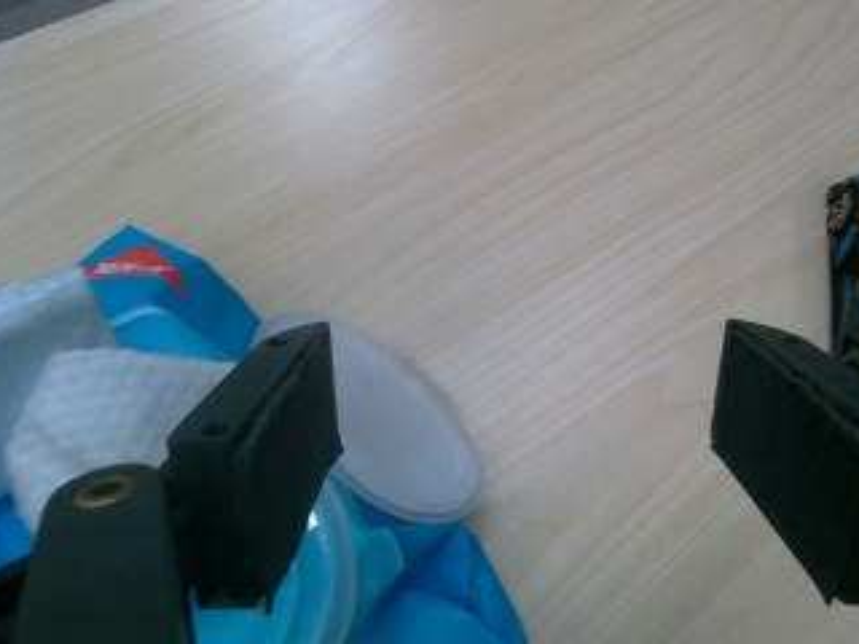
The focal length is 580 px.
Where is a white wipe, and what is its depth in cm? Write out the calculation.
Location: (111, 398)
Opposite edges: (8, 462), (203, 360)
Span in the image = sqrt((203 - 8)^2 + (462 - 360)^2) = 220 px
Real span: about 4.2 cm
Distance = focal length * real span / span in the image = 580 * 4.2 / 220 = 11.1 cm
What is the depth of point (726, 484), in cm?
21.8
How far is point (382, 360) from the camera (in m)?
0.222
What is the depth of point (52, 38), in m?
0.304
